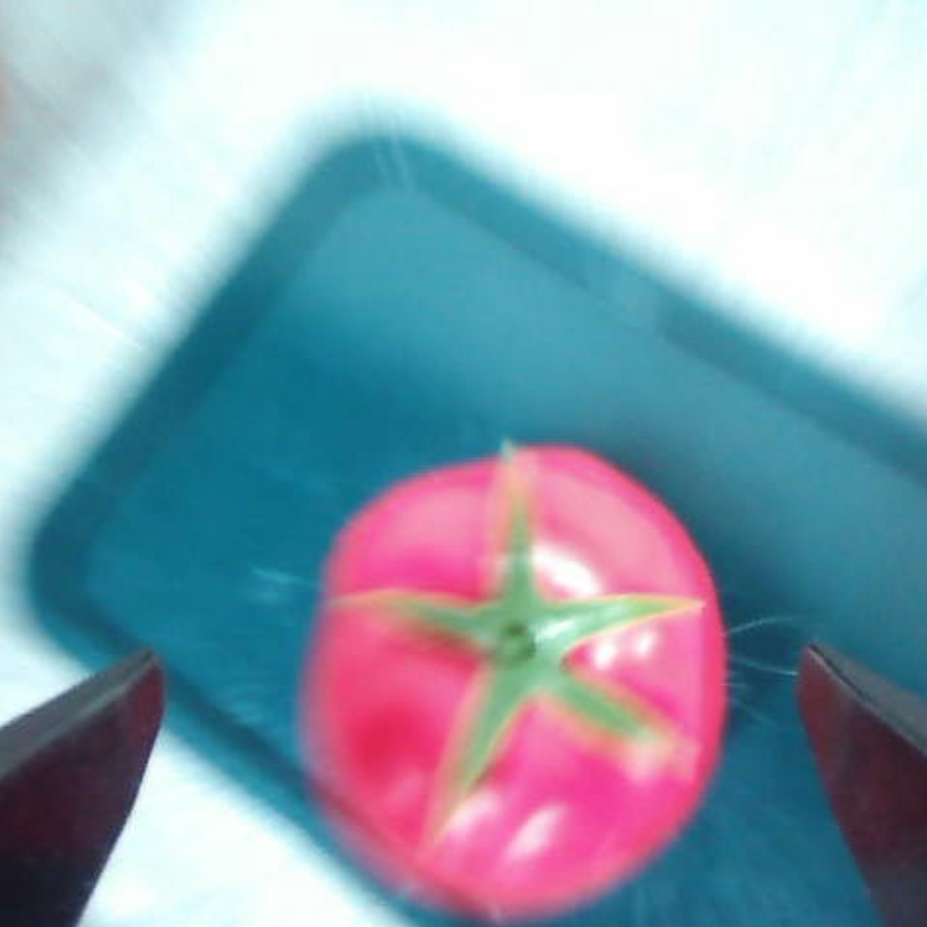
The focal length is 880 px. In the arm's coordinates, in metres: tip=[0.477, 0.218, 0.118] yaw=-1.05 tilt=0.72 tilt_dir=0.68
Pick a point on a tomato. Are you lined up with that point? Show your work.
Tomato: at (515, 696)
Going straight down, the gripper lands at: (498, 685)
Error right in the picture ≈ 0.003 m
Error up in the picture ≈ -0.001 m
Picture right, in the arm's axes = (cos(yaw), sin(yaw)) = (cos(-1.05), sin(-1.05)) = (0.498, -0.867)
Picture up, in the arm's axes = (-sin(yaw), cos(yaw)) = (0.867, 0.498)
Move = error right × picture right + error up × picture up = 0.003 × (0.498, -0.867) + (-0.001) × (0.867, 0.498) = (0.001, -0.003) m
New position = tip + move = (0.477, 0.218) + (0.001, -0.003) = (0.478, 0.215) m
Distance to move = √(0.001² + (-0.003)²) = 0.003 m
Lined up (within 0.02 m)? 0.003 < 0.02, so yes
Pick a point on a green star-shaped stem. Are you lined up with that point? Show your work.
Green star-shaped stem: at (524, 633)
Going straight down, the gripper lands at: (498, 685)
Error right in the picture ≈ 0.004 m
Error up in the picture ≈ 0.008 m
Picture right, in the arm's axes = (cos(yaw), sin(yaw)) = (cos(-1.05), sin(-1.05)) = (0.498, -0.867)
Picture up, in the arm's axes = (-sin(yaw), cos(yaw)) = (0.867, 0.498)
Move = error right × picture right + error up × picture up = 0.004 × (0.498, -0.867) + 0.008 × (0.867, 0.498) = (0.009, 0.001) m
New position = tip + move = (0.477, 0.218) + (0.009, 0.001) = (0.486, 0.219) m
Distance to move = √(0.009² + 0.001²) = 0.009 m
Lined up (within 0.02 m)? 0.009 < 0.02, so yes
